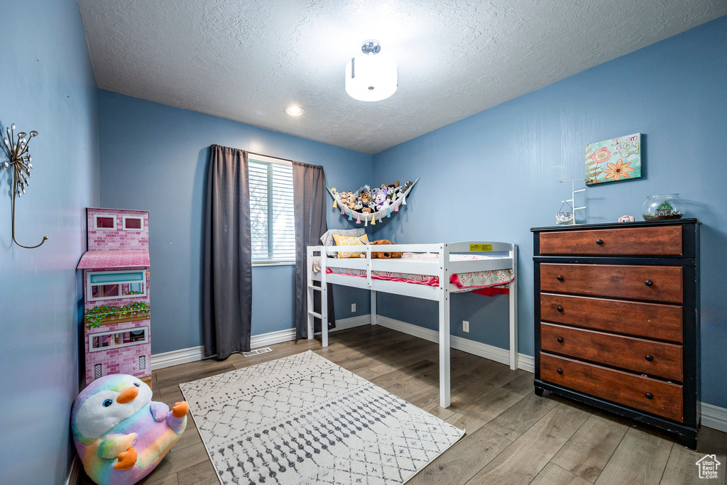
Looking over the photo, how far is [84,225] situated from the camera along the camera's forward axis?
1917mm

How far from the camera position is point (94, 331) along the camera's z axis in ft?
5.24

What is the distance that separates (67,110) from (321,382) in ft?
7.33

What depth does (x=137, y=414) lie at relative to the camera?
143 centimetres

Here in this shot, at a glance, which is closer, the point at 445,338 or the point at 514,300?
the point at 445,338

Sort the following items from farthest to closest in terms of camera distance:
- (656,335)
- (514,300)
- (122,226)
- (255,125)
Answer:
(255,125), (514,300), (122,226), (656,335)

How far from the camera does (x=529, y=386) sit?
90.2 inches

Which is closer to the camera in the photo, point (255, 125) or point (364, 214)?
point (255, 125)

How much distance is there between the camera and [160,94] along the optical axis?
8.52ft

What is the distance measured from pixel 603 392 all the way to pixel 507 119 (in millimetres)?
2208

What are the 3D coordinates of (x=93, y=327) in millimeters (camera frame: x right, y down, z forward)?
(-1418, 443, 1598)

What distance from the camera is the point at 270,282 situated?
11.0 ft

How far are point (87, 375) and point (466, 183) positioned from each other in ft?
10.4

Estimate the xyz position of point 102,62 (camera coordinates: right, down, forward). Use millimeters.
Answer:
(-1834, -1263, 2141)

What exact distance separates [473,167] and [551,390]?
1.99 m

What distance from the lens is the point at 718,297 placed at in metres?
1.77

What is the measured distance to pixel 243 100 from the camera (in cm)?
268

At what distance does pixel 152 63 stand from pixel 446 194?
108 inches

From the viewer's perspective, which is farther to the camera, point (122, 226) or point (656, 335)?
point (122, 226)

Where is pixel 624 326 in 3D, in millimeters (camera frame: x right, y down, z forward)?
(1515, 486, 1768)

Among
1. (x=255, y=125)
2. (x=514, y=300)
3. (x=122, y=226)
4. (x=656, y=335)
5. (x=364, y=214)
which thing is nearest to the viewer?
(x=656, y=335)

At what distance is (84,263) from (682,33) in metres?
3.75

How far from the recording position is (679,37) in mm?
1891
